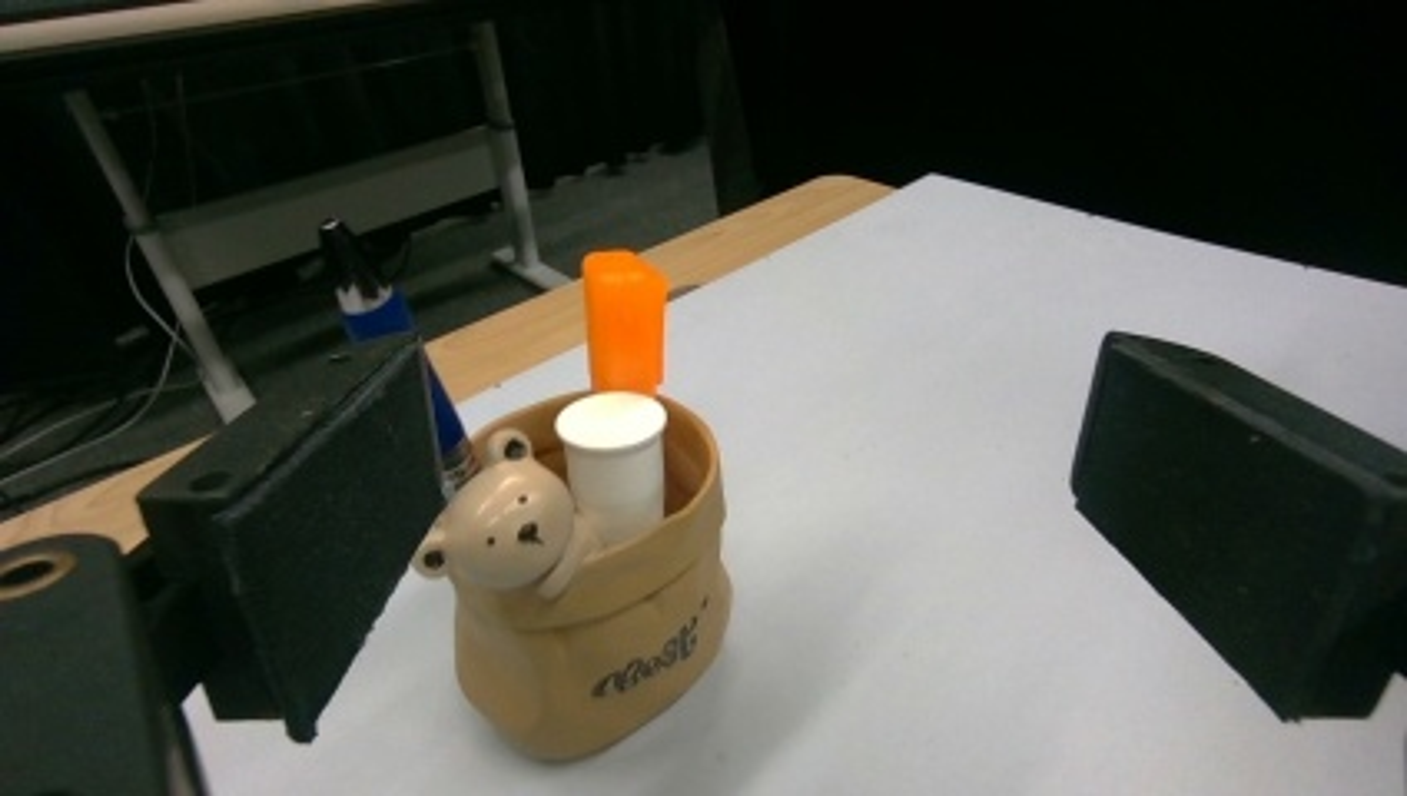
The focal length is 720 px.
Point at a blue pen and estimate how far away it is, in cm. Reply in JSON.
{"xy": [379, 316], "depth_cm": 13.5}
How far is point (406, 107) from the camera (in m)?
1.927
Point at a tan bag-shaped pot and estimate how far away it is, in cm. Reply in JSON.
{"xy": [602, 641], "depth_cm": 18.0}
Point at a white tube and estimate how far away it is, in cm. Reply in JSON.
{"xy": [612, 459], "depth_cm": 16.7}
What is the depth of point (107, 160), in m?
1.204
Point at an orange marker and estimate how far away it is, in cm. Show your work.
Position in the image: (622, 323)
Edges: (625, 250), (625, 389)
Size in the image = 389 - 250 = 139 px
Actual size: about 3.7 cm
Distance from the camera = focal length * actual size / size in the image = 720 * 3.7 / 139 = 19.2 cm
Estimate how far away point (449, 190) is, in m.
1.714
